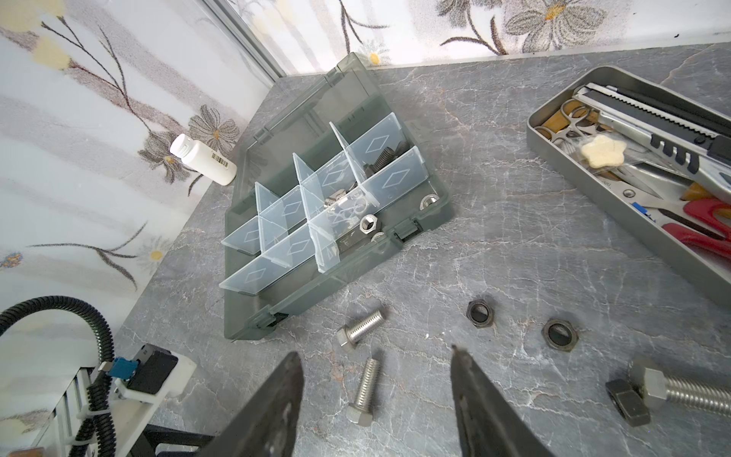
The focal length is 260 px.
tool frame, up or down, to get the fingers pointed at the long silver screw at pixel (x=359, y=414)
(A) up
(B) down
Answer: B
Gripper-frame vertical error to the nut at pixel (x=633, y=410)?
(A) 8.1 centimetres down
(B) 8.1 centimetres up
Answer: A
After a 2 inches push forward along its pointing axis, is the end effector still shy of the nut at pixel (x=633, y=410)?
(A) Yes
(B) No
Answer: B
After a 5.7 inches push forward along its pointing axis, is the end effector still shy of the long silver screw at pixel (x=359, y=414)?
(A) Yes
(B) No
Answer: B
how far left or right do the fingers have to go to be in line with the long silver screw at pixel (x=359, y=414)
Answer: 1.2 centimetres to the left
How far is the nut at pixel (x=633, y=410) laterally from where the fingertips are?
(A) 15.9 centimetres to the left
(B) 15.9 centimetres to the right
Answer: B
